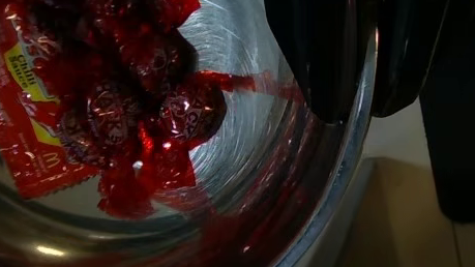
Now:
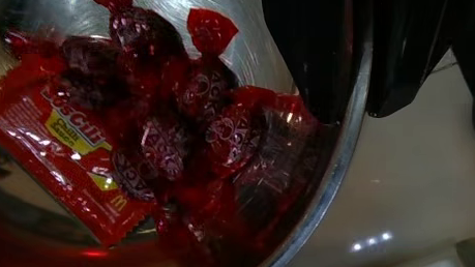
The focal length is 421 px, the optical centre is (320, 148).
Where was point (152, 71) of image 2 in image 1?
moved
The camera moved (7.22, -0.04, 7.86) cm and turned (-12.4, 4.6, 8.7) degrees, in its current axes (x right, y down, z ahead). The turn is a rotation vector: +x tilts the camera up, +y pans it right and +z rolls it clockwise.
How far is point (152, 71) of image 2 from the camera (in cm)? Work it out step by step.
In image 1: it moved, so can't triangulate
Depth ≈ 14.1 cm
